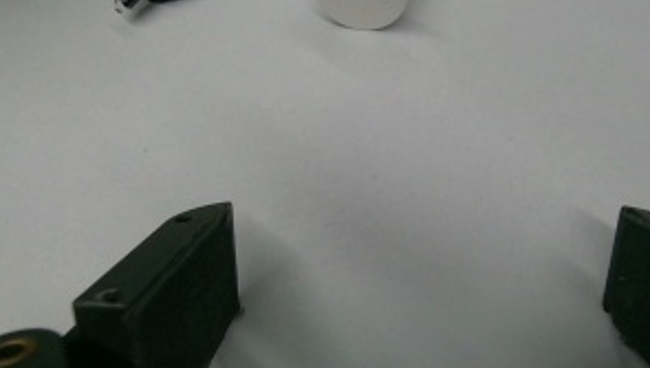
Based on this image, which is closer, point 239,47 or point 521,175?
point 521,175

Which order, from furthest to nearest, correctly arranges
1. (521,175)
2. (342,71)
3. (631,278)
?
(342,71) → (521,175) → (631,278)

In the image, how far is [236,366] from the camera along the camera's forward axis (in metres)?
0.086

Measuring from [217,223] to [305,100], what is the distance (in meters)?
0.048

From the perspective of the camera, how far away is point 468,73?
128mm

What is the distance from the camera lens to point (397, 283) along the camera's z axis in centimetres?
9.2

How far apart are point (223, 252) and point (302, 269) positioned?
17 millimetres

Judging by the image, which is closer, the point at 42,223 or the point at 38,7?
the point at 42,223

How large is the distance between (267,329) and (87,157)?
0.059 m

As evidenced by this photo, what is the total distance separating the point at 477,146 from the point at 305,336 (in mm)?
56

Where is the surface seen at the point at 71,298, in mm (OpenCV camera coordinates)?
(-49, 22, 97)

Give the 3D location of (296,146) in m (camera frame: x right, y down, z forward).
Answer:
(-0.006, -0.008, 0.110)

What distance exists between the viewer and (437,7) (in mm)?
142

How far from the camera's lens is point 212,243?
8.1 centimetres

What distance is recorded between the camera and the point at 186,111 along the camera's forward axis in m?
0.120

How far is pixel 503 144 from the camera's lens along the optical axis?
10.6 cm

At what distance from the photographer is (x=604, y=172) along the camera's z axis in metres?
0.100

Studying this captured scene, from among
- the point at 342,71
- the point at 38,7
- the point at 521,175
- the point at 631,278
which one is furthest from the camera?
the point at 38,7

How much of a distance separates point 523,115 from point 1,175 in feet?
0.393

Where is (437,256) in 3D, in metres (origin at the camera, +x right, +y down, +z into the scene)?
(0.023, 0.015, 0.094)

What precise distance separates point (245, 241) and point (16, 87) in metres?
0.079

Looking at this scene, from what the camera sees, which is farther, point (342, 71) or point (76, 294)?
point (342, 71)

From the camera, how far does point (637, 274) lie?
0.075 metres
